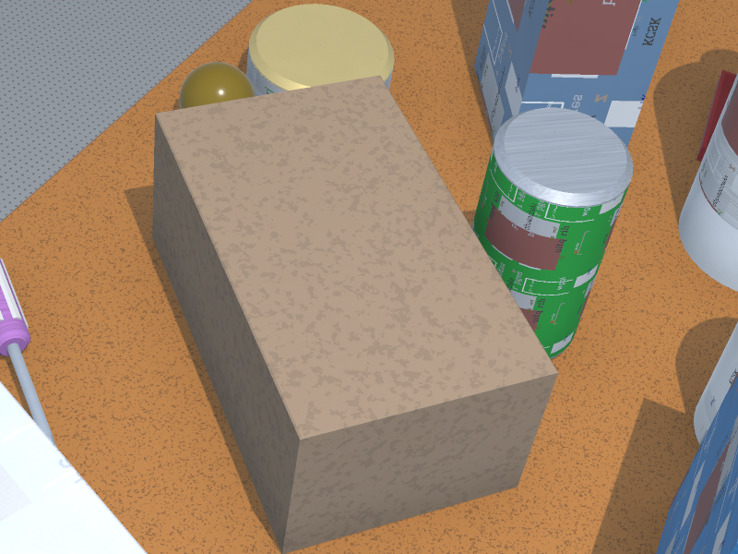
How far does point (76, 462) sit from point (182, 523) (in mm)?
59

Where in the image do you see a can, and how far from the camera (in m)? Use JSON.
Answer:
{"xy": [315, 49], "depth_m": 0.827}

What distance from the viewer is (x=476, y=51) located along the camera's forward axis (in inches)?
35.47

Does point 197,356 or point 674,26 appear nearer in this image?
point 197,356

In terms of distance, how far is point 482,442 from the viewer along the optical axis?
2.088 feet

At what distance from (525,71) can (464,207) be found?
84mm

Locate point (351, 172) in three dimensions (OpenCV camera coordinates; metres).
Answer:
(-0.008, -0.050, 0.683)

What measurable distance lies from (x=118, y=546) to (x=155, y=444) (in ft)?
0.719

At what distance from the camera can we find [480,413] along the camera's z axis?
24.27 inches

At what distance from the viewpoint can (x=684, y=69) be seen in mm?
915

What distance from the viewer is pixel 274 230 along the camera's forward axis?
25.63 inches

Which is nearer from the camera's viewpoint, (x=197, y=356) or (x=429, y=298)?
(x=429, y=298)

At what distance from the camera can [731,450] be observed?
1.745 ft

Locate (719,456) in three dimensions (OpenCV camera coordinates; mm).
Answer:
(137, 70, 562)

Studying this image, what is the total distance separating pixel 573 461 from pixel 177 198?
23.0 cm

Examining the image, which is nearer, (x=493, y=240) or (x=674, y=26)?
(x=493, y=240)

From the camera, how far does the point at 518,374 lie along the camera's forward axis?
2.009ft

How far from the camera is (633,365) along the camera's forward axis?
74.3 cm
